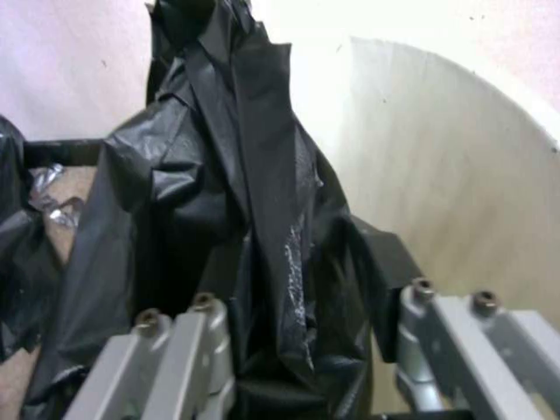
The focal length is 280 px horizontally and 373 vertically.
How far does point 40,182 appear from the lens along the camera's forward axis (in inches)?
23.03

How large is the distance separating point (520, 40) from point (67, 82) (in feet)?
2.285

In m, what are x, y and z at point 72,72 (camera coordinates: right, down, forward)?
(-0.343, -0.176, 0.470)

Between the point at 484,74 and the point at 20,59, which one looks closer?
the point at 484,74

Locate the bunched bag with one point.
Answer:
[233,175]

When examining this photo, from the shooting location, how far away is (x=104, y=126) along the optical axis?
1.786 ft

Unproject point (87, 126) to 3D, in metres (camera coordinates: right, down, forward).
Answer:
(-0.369, -0.125, 0.547)

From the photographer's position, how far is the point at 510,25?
0.369 meters

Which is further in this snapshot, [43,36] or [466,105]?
[43,36]

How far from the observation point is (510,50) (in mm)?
389

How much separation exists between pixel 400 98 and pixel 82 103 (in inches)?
21.30

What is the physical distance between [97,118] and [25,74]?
0.110 meters

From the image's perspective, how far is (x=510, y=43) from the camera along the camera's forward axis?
383 mm

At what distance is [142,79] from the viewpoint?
0.469 m

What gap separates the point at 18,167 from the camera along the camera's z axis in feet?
1.862

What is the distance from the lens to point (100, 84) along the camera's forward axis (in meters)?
0.481

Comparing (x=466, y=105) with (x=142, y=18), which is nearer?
(x=466, y=105)

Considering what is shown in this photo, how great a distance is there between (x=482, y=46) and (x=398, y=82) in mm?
281
